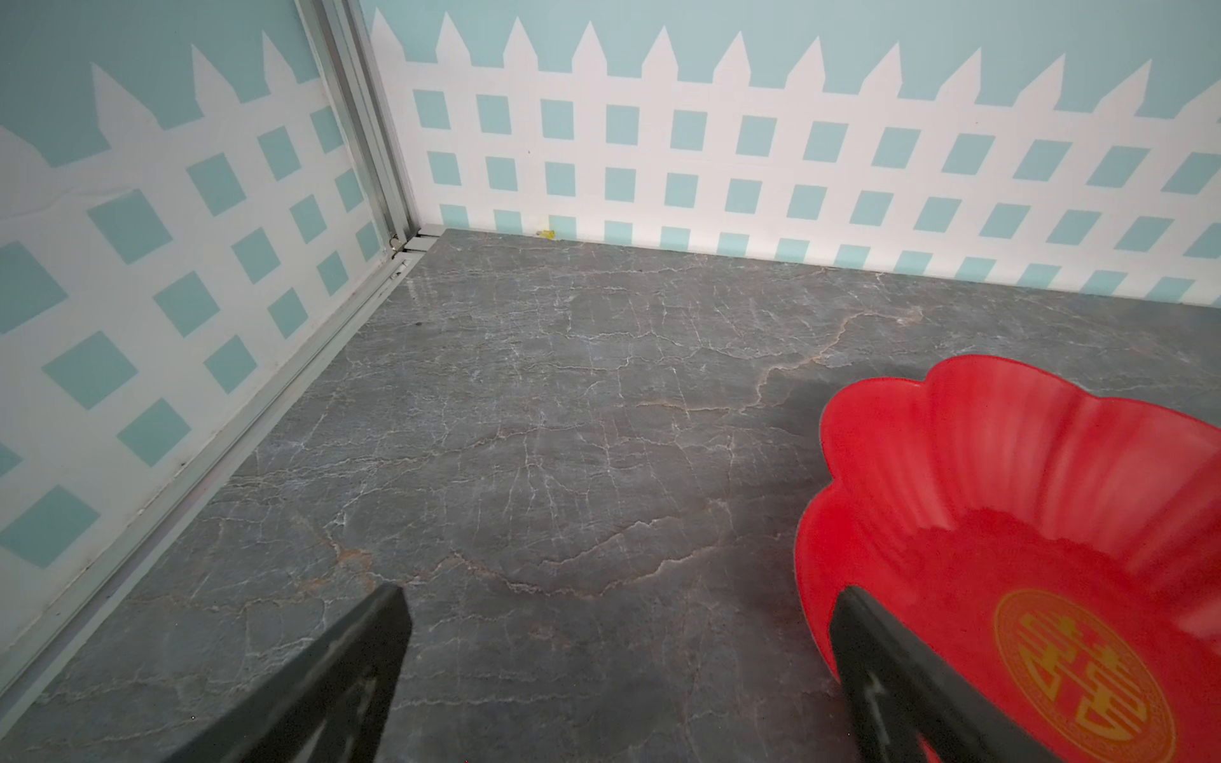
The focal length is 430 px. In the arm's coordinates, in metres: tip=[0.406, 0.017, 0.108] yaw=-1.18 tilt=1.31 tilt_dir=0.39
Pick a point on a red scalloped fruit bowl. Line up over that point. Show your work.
Red scalloped fruit bowl: at (1019, 507)
Going straight down, the gripper lands at: (604, 726)
Offset right in the picture ≈ 0.215 m
Offset up in the picture ≈ 0.083 m
Picture right, in the arm's axes = (cos(yaw), sin(yaw)) = (cos(-1.18), sin(-1.18)) = (0.381, -0.925)
Picture up, in the arm's axes = (-sin(yaw), cos(yaw)) = (0.925, 0.381)
Move = offset right · picture right + offset up · picture up = 0.215 · (0.381, -0.925) + 0.083 · (0.925, 0.381) = (0.159, -0.167) m
New position = tip + move = (0.406, 0.017) + (0.159, -0.167) = (0.565, -0.150) m
Distance to move = √(0.159² + (-0.167)²) = 0.231 m
Lined up before the move (within 0.02 m)? 0.231 ≥ 0.02, so no
